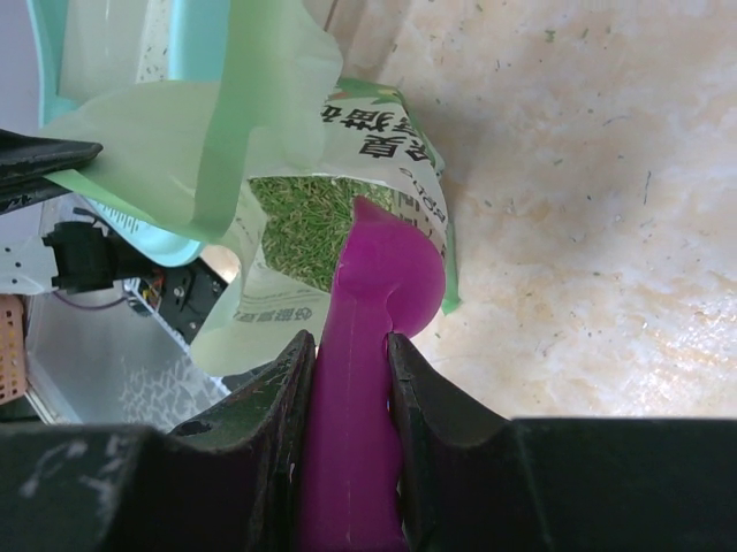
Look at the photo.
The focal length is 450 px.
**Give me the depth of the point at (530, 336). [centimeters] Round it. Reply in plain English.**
The point at (530, 336) lies at roughly 39 centimeters from the camera.

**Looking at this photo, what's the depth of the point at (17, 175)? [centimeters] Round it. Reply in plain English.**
The point at (17, 175) sits 16 centimeters from the camera.

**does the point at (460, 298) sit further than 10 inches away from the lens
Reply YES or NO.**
YES

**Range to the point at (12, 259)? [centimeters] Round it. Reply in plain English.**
The point at (12, 259) lies at roughly 48 centimeters from the camera.

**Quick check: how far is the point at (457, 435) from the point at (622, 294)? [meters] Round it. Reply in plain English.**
The real-world distance between the point at (457, 435) and the point at (622, 294) is approximately 0.33 meters.

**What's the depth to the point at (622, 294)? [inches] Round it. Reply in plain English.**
From where the picture was taken, the point at (622, 294) is about 14 inches away.

